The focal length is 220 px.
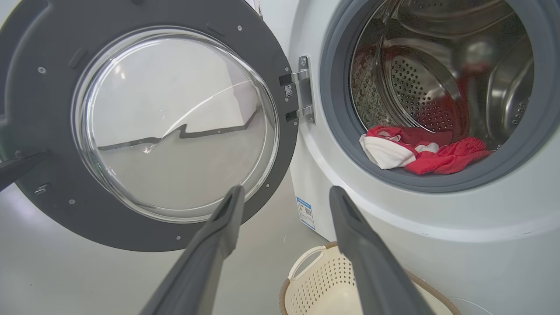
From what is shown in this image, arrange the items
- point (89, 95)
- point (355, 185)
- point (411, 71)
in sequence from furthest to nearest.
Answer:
point (411, 71) > point (355, 185) > point (89, 95)

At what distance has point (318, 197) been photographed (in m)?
0.549

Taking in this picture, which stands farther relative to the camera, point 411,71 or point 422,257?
point 411,71

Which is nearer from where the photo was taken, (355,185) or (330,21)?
(330,21)

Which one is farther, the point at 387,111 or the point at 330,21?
the point at 387,111

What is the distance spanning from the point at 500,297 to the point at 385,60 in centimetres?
55.6

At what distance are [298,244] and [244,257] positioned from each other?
165 millimetres

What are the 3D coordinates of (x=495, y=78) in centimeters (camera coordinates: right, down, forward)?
(48.2, -17.4, 44.7)

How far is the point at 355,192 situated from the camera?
44.7 cm

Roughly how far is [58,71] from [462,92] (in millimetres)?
766

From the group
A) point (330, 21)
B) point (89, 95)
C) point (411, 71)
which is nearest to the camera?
point (89, 95)

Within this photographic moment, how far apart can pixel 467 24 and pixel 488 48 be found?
0.069 metres

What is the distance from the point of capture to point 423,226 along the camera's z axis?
1.138 feet

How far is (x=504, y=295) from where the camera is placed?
0.270 meters

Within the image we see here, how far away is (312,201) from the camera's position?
0.582 meters

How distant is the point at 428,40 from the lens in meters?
0.504

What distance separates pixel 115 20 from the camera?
24.3 centimetres

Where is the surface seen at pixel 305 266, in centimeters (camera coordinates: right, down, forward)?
(5.9, 23.5, 45.4)

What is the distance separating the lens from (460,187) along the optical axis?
0.921ft

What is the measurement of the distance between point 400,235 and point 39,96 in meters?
0.551

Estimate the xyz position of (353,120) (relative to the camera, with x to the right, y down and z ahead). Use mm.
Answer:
(156, -76, 442)

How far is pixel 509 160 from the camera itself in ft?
0.741

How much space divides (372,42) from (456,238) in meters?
0.464
